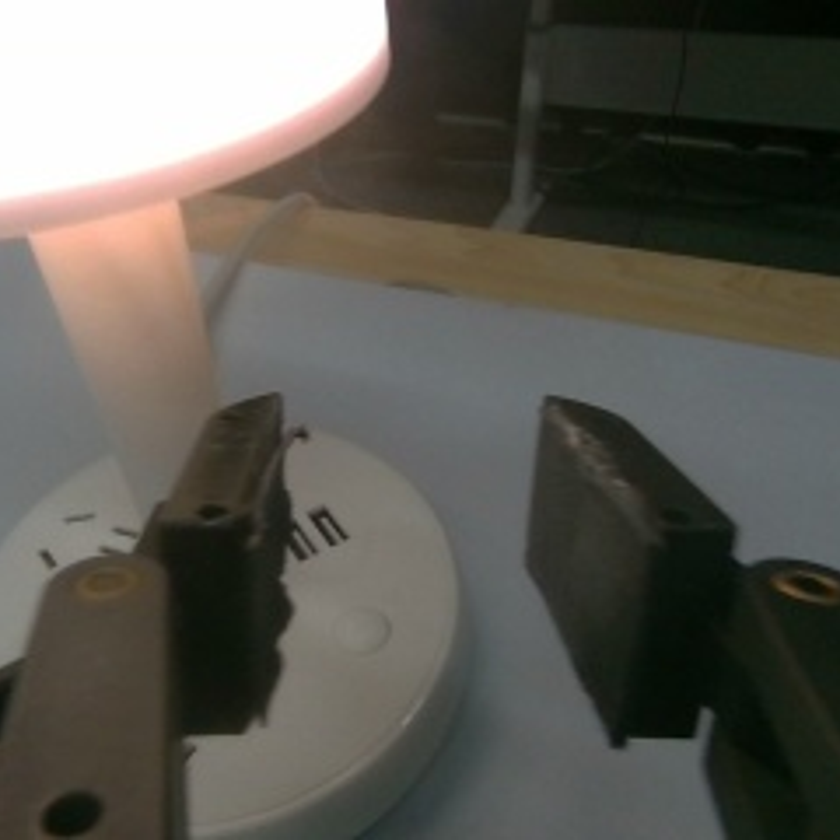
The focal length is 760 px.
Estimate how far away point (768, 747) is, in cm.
6.5
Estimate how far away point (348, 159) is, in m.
1.924
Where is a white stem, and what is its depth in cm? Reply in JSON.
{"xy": [110, 260], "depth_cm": 11.2}
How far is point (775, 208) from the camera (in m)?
1.631
